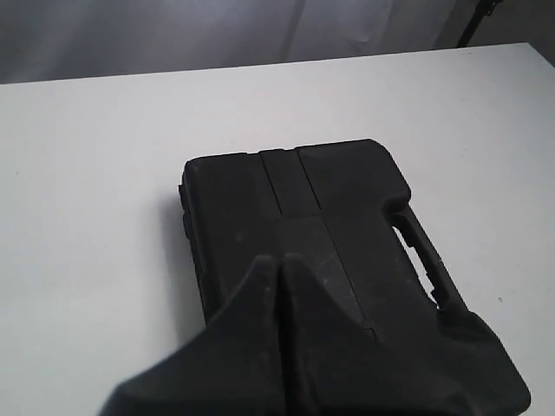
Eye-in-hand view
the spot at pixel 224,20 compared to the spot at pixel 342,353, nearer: The spot at pixel 342,353.
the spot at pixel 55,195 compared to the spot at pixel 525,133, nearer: The spot at pixel 55,195.
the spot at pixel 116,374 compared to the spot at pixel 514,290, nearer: The spot at pixel 116,374.
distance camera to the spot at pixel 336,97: 56.2 cm.
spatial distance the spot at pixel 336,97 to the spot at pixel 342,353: 52.0 cm.
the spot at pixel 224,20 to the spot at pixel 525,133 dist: 51.8 cm.
